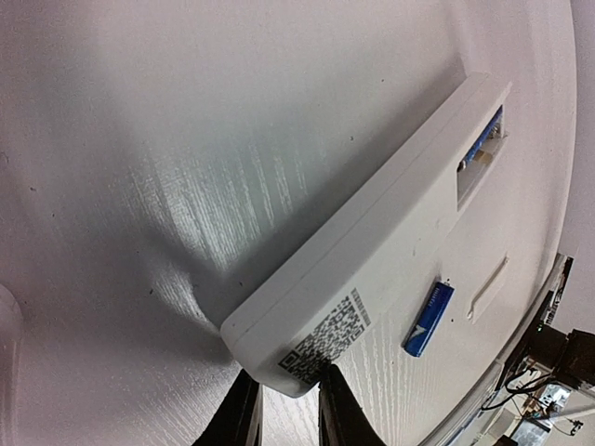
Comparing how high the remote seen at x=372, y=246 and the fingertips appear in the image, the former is higher.
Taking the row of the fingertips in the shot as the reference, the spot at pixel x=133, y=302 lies above it.
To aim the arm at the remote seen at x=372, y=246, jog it 2 cm right and 5 cm up.
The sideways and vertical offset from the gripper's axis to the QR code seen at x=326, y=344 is 1 cm right and 2 cm up.
